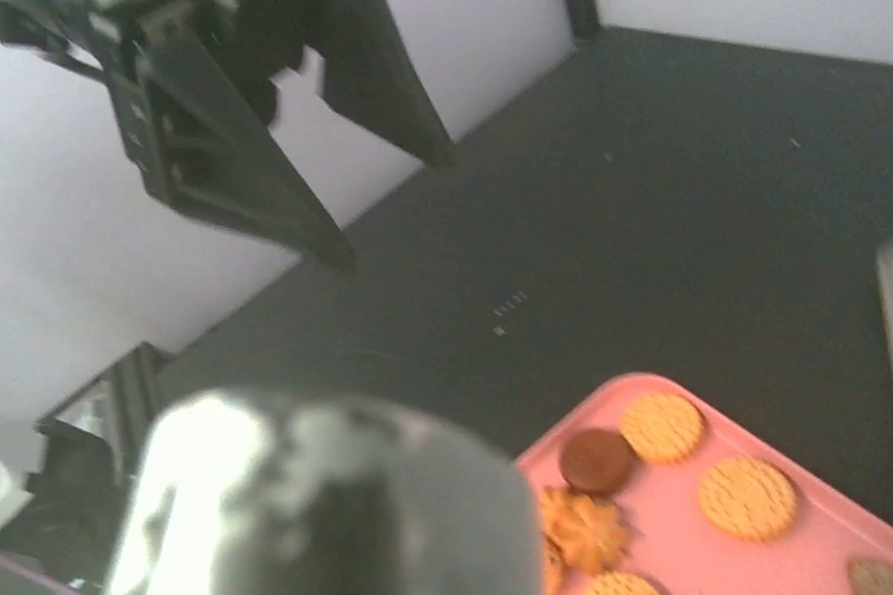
22 mm of clearance, enough for the dark brown cookie at <595, 462>?
Answer:
No
Distance, the dark brown cookie at <595, 462> to the pink tray at <725, 578> (mm)? Tell me briefly.
Answer:
~88 mm
Given the pink tray at <725, 578> and the dark brown cookie at <595, 462>, return the one farther from the camera. Tell me briefly.
Answer:
The dark brown cookie is further away.
